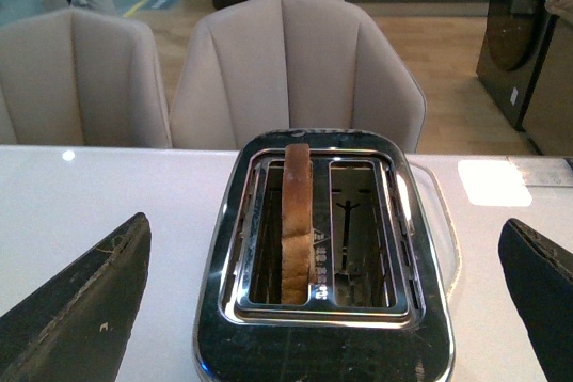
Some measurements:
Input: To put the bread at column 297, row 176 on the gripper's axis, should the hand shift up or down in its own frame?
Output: down
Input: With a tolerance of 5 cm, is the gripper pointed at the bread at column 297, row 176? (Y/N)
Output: N
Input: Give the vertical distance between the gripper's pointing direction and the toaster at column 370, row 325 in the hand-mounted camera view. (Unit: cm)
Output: down 14.0 cm
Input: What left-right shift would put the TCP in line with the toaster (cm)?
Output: right 3.7 cm
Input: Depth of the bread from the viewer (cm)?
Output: 29.9 cm
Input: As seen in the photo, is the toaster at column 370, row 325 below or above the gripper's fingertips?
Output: below
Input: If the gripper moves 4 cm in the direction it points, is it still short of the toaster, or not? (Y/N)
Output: Y
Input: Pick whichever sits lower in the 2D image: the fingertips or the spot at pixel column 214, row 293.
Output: the spot at pixel column 214, row 293
